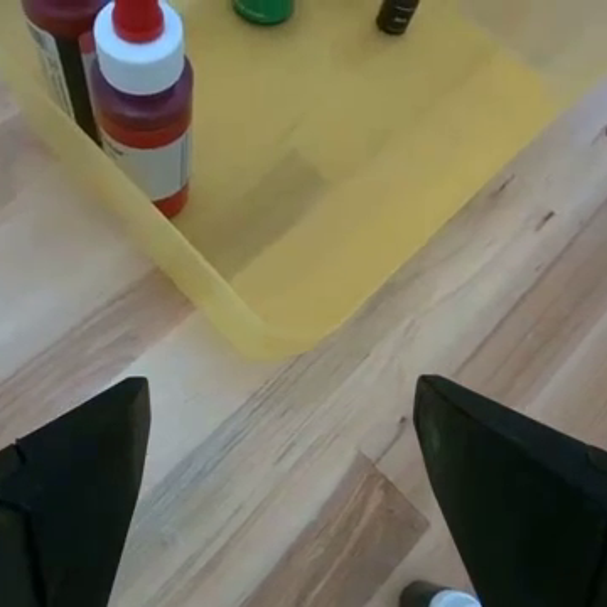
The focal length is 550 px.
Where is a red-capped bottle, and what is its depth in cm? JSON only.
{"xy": [144, 68], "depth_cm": 15.9}
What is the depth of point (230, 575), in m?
0.206
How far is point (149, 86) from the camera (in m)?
0.166
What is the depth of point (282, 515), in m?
0.215
